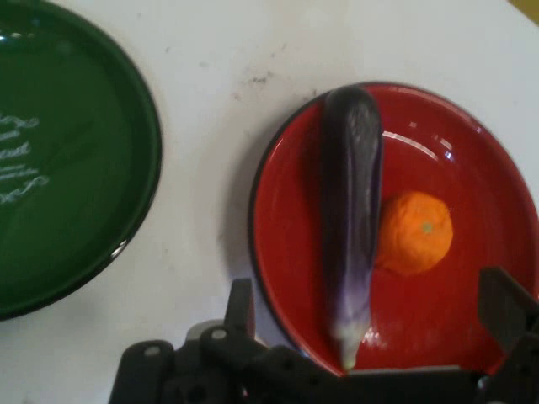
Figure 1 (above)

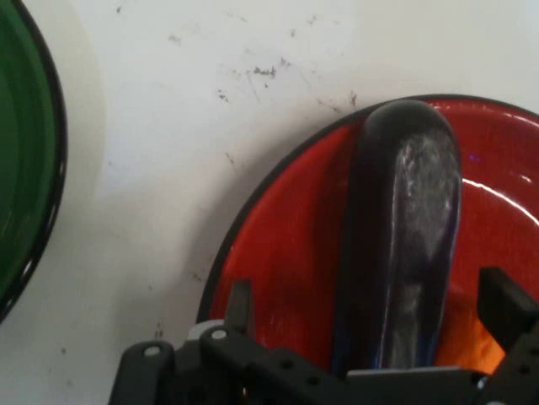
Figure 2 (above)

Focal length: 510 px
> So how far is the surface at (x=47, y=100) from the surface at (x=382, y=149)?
13.9 cm.
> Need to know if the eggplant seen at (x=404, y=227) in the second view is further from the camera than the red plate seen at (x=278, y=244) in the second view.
No.
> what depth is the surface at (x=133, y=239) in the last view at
23.5 cm.
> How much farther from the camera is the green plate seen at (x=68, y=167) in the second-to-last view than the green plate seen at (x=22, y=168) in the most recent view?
14.4 cm.
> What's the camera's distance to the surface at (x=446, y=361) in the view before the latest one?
39.4 cm.
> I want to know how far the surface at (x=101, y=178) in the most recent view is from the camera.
23.7 cm.
